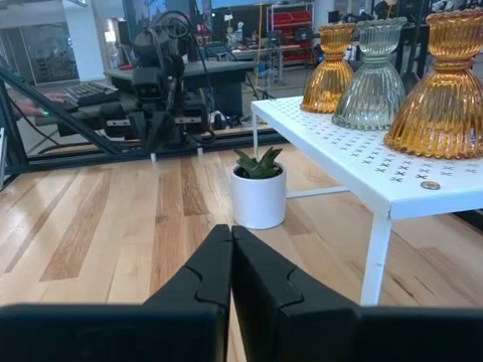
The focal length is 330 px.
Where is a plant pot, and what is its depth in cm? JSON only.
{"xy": [258, 195], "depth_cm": 41.9}
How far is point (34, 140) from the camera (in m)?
0.792
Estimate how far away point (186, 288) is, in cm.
6.3
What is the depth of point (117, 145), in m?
0.757
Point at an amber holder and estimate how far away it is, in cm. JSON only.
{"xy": [330, 79], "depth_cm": 37.1}
